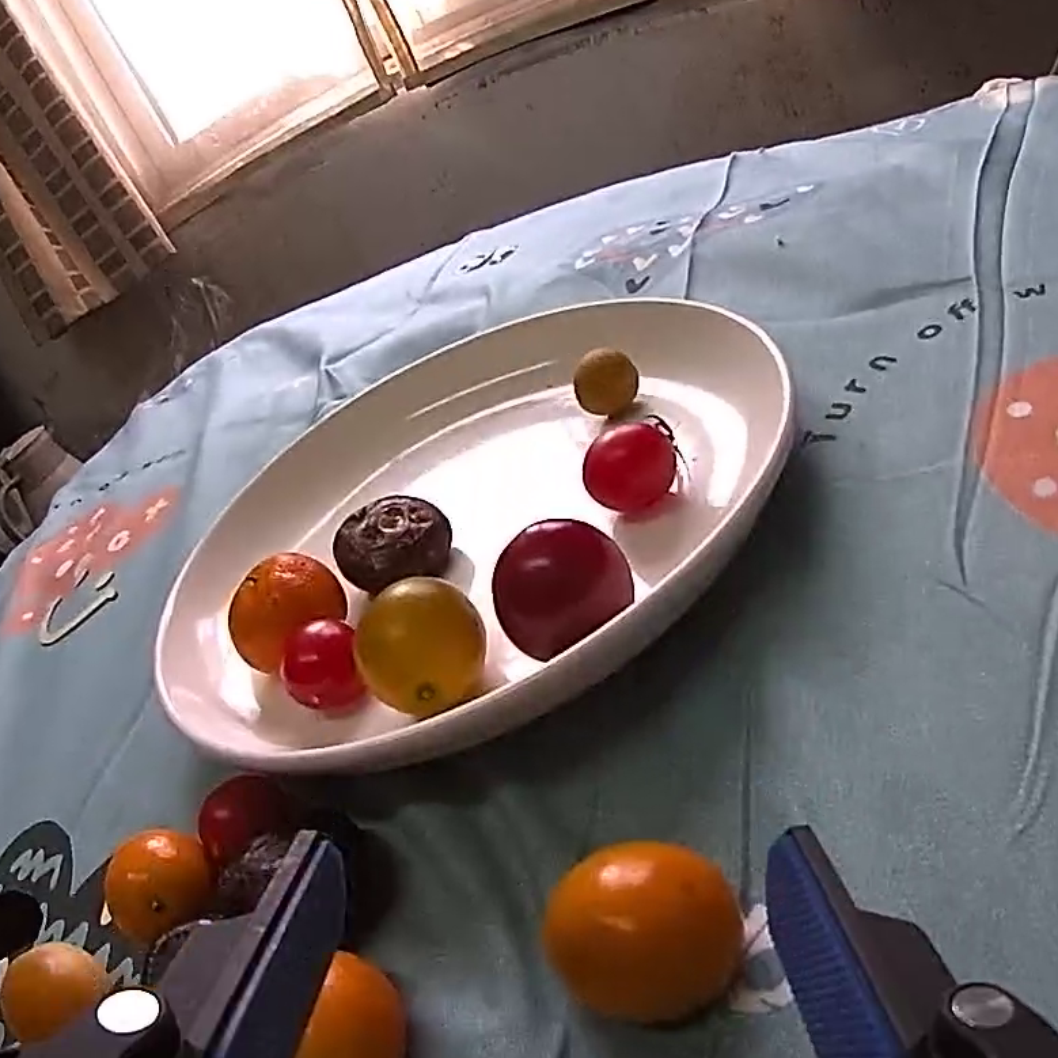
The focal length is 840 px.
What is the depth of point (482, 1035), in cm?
16.9
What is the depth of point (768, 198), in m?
0.429
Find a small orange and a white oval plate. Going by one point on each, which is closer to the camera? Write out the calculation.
Small orange: pixel (643, 932), depth ≈ 14.5 cm
White oval plate: pixel (477, 429), depth ≈ 36.8 cm
Depths: 14.5 < 36.8
Closer to the camera: small orange
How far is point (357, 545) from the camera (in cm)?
29.6
